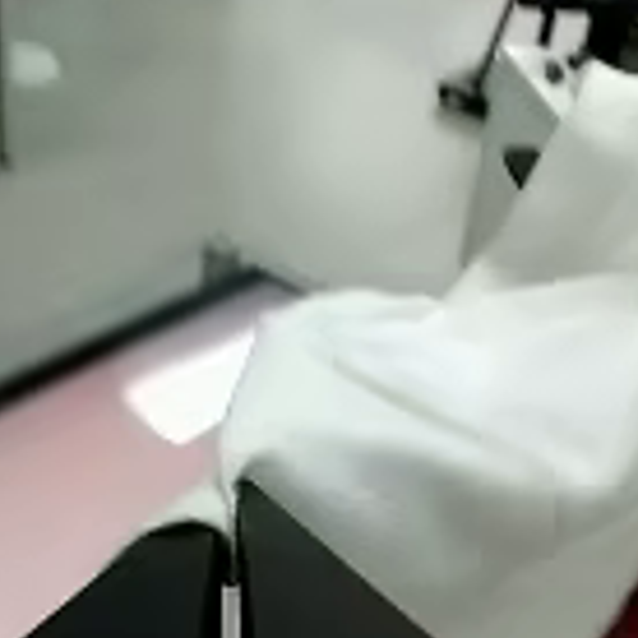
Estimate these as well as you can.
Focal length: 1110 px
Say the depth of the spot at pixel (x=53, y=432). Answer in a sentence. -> Relative to the camera, the spot at pixel (x=53, y=432) sits at a depth of 4.1 feet.
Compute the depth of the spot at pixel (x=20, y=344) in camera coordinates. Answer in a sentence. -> From the lens, the spot at pixel (x=20, y=344) is about 4.6 feet away.
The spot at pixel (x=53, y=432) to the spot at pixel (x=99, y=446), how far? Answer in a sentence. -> The segment joining the spot at pixel (x=53, y=432) and the spot at pixel (x=99, y=446) has a length of 0.2 feet.
